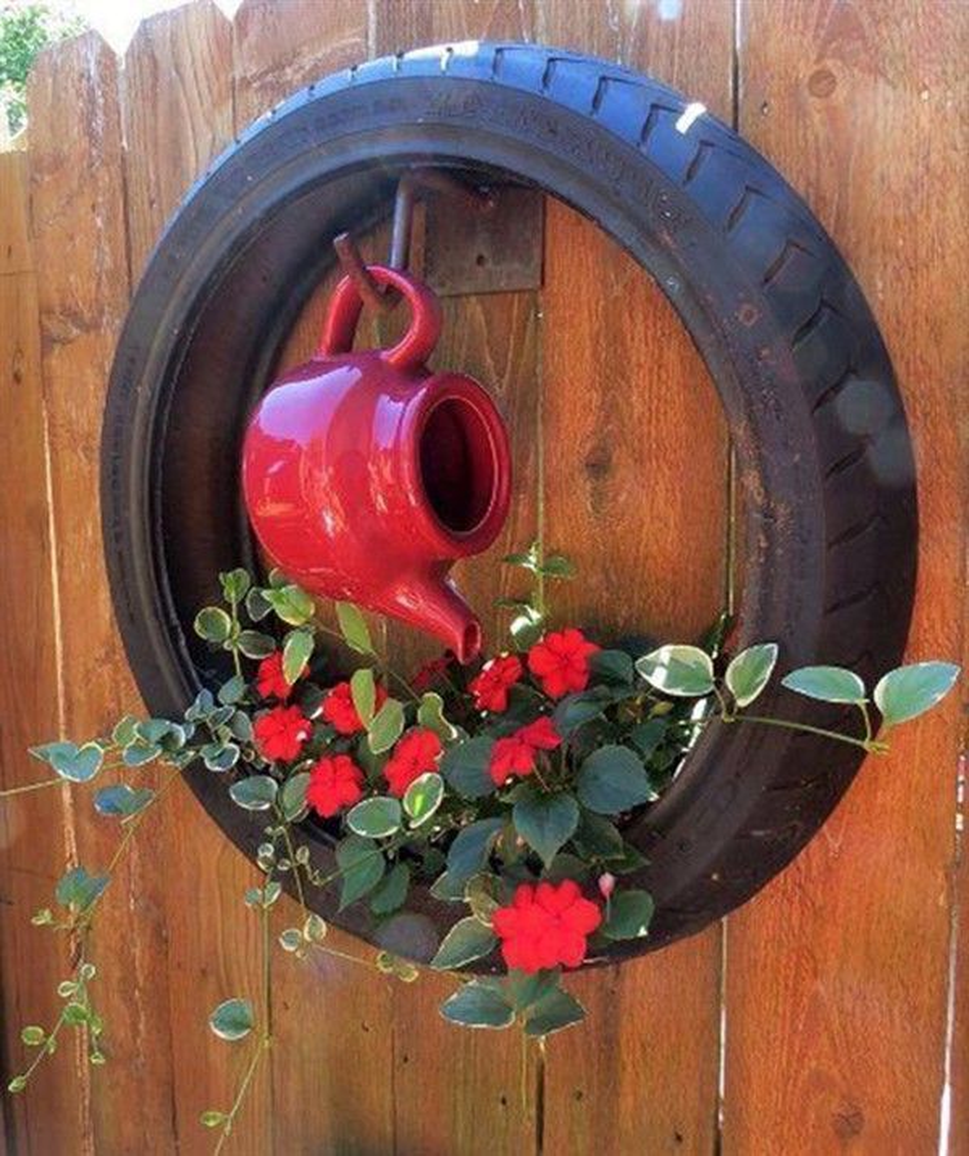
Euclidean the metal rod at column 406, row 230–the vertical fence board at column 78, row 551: 0.51 meters
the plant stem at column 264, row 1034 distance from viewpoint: 1.44 meters
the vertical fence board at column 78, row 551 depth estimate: 1.51 meters
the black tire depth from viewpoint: 1.02 meters
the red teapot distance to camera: 1.10 meters
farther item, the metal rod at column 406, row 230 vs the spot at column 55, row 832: the spot at column 55, row 832
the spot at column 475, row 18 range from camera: 1.22 meters
